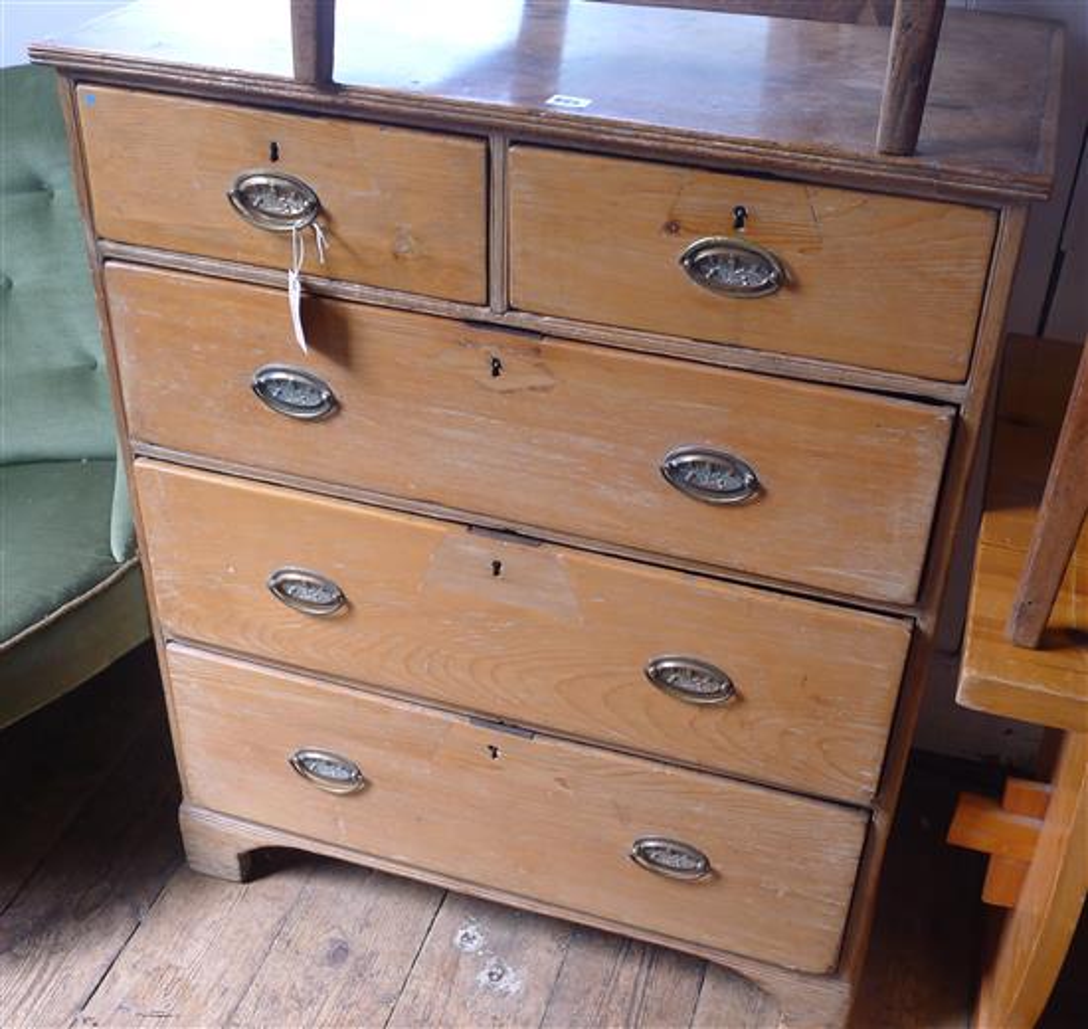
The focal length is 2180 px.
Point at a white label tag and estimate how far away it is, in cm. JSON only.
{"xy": [295, 307], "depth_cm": 204.4}
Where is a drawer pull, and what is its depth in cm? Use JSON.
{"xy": [732, 266], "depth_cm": 190.8}
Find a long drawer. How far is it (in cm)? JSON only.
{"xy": [541, 432], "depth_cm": 205.8}
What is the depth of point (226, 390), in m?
2.15
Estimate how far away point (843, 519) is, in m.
2.01
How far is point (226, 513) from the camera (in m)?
2.24
